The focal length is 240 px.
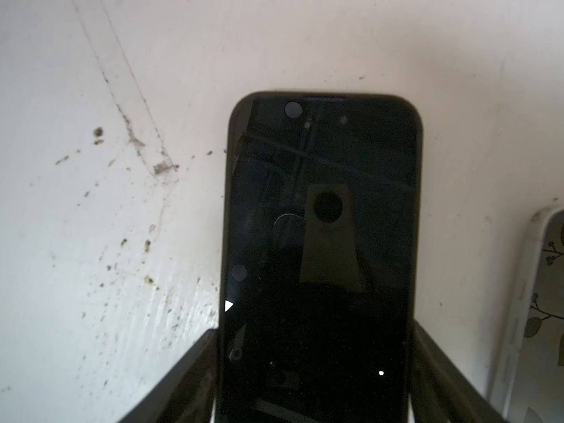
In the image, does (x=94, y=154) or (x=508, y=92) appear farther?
(x=94, y=154)

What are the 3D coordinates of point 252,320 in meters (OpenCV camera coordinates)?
(-0.011, 0.040, 0.096)

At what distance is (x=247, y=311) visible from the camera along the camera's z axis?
9.6 centimetres

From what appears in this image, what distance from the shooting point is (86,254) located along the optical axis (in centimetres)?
11.5

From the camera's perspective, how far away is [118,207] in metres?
0.11

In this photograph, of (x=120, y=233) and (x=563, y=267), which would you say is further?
(x=120, y=233)

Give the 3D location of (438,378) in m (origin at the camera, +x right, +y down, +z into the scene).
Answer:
(0.046, 0.045, 0.065)

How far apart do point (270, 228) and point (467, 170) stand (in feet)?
0.28

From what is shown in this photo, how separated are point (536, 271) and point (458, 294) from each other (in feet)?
0.09

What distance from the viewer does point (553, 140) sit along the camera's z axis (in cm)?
8.4

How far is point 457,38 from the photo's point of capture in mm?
90

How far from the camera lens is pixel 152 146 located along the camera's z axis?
110mm

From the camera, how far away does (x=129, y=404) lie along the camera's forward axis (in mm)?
113

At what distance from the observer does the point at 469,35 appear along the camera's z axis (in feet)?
0.29

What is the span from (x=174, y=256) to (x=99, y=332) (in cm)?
4.5

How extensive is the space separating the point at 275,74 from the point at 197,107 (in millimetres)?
36

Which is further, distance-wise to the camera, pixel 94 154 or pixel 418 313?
pixel 94 154

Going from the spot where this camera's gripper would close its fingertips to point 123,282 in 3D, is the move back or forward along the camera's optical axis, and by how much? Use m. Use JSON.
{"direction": "forward", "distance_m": 0.018}

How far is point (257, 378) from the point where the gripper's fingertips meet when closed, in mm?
24

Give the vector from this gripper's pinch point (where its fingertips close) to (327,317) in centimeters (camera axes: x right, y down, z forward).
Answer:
(0.7, -1.0, -0.4)

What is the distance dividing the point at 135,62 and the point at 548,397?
8.24 inches

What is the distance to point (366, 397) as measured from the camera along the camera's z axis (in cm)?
8.9

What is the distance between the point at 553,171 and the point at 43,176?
0.22 m

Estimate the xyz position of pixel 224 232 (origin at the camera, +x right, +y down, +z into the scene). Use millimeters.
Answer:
(-22, 8, 99)

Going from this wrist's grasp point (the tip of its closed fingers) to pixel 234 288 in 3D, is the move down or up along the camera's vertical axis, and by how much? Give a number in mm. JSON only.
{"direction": "up", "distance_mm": 20}
